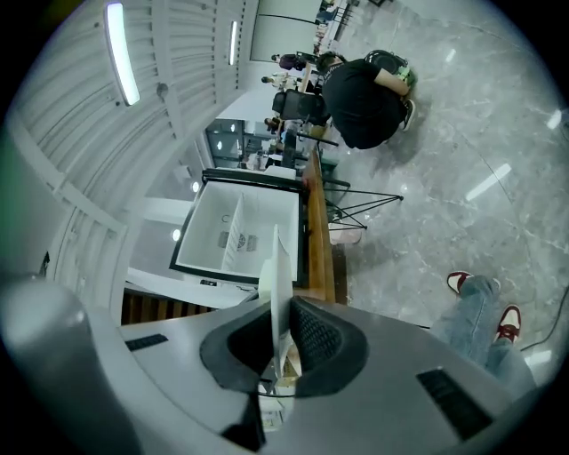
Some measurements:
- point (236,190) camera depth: 63.8 centimetres
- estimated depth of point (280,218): 77.0 centimetres
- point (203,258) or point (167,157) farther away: point (167,157)
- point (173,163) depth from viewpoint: 190.0 centimetres
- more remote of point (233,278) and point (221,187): point (221,187)
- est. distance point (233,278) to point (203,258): 22.6 centimetres
